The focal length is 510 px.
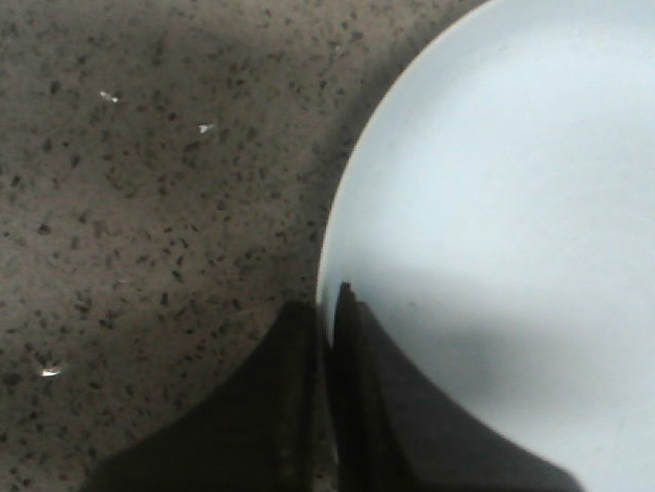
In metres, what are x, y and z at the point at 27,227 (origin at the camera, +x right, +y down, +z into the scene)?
(-0.071, -0.004, 0.123)

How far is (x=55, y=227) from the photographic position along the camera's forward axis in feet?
0.407

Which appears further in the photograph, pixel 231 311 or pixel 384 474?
pixel 231 311

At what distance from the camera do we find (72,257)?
0.409ft

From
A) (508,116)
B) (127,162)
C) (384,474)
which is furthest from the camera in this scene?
(508,116)

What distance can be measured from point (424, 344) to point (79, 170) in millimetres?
100

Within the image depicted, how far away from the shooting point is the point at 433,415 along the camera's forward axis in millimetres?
76

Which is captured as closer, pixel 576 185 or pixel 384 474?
pixel 384 474

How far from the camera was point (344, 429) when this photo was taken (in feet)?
0.352

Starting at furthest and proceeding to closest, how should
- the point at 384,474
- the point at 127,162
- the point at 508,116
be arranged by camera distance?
the point at 508,116 → the point at 127,162 → the point at 384,474

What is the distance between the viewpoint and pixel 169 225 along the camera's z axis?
129 millimetres

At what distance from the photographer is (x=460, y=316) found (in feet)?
0.475

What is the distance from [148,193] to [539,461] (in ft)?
0.339

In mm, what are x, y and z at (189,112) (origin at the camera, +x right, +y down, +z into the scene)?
(-36, -35, 131)

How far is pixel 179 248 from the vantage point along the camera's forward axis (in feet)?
0.425

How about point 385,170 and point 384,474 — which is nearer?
point 384,474

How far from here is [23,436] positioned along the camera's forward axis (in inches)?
4.76

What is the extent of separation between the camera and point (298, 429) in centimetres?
7.1

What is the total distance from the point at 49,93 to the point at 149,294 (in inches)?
2.17

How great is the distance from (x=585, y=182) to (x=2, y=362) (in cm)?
16.2

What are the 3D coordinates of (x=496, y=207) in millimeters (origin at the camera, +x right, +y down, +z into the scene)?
(49, -11, 148)

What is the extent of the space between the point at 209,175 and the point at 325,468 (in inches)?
3.25

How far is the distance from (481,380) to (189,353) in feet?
0.262
